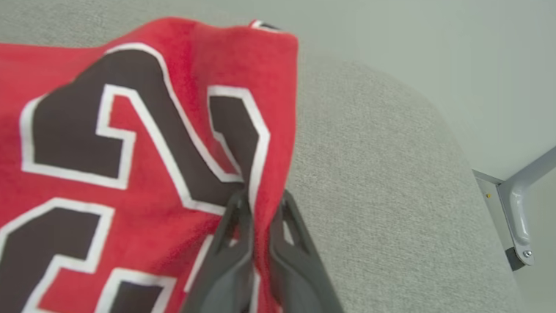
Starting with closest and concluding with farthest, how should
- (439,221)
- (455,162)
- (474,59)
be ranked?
(439,221) < (455,162) < (474,59)

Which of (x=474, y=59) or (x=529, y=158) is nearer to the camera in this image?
(x=474, y=59)

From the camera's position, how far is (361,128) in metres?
0.270

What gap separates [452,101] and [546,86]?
0.508ft

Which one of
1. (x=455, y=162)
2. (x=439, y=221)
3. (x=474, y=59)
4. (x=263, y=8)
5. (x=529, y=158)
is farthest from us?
(x=529, y=158)

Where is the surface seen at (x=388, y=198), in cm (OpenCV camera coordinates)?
(6.8, 2.6, 23.2)

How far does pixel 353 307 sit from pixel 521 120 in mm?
726

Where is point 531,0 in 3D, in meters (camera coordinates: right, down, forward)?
(0.377, -0.232, 0.570)

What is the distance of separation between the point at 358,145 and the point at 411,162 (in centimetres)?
4.5

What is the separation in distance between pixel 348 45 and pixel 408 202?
45.8 centimetres

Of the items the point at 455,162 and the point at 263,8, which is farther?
the point at 263,8

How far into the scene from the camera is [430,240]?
0.731 feet

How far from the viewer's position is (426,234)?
225mm

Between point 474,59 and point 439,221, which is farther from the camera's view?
point 474,59

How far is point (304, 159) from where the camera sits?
0.222 meters

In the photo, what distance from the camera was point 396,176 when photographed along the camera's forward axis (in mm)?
250

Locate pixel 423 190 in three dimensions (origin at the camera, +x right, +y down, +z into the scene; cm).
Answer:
(9.8, 2.4, 25.4)

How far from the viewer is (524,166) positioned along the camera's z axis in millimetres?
825

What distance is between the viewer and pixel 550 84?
0.674 meters

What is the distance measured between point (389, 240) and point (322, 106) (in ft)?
0.346

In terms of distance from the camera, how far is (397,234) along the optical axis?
21.4 centimetres

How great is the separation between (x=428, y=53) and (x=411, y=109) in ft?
1.206

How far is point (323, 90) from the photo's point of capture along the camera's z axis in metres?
0.280
